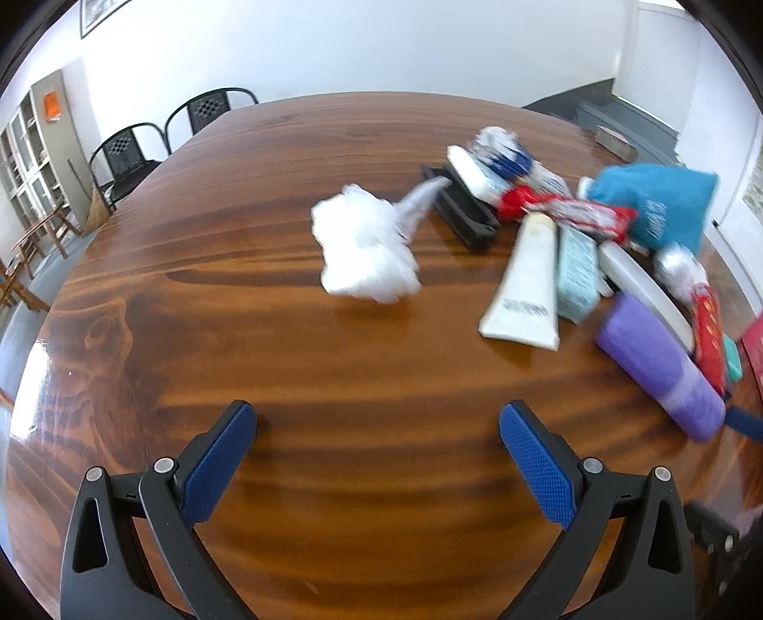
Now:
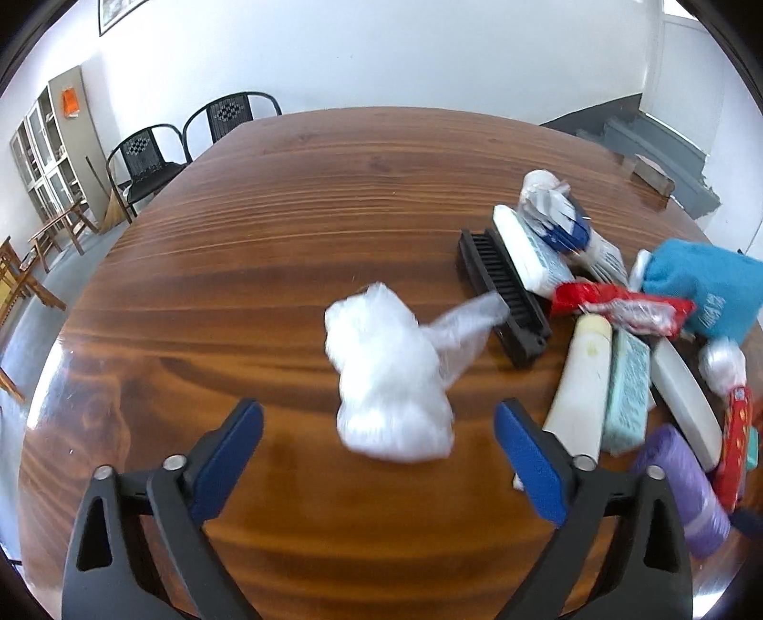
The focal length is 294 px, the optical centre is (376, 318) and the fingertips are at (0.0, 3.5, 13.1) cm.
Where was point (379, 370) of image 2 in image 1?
[356, 229]
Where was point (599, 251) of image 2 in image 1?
[542, 177]
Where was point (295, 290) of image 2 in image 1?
[282, 213]
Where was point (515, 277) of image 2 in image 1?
[465, 189]
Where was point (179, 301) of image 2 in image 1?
[180, 233]
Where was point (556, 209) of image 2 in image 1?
[498, 142]
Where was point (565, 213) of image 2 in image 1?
[507, 146]
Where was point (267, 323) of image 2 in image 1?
[260, 235]
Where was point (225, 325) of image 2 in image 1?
[224, 241]
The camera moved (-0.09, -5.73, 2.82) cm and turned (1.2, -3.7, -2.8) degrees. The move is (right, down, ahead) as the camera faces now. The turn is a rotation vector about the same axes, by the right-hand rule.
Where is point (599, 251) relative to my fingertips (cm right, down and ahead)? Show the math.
Same point in image 1: (542, 177)
Lens distortion: too large to triangulate
Depth by eye: about 16.0 cm
Right of the camera: about 15.9 cm
Down from the camera: about -4.8 cm
Offset = (right, down, depth) - fingertips = (15.9, -4.8, 16.0) - (0.0, 3.5, 13.1) = (15.9, -8.3, 2.9) cm
Is that point where the fingertips would close? no
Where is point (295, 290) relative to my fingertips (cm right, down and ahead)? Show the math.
Same point in image 1: (282, 213)
Lens distortion: too large to triangulate
Depth by eye: about 17.0 cm
Right of the camera = (x - centre x) * depth / focal length = (295 - 376) * 17.0 / 294 = -4.7 cm
Down from the camera = (y - centre y) * depth / focal length = (290 - 318) * 17.0 / 294 = -1.6 cm
Offset = (right, down, depth) - fingertips = (-4.7, -1.6, 17.0) - (0.0, 3.5, 13.1) = (-4.7, -5.1, 3.9) cm
Is that point where the fingertips would close? no
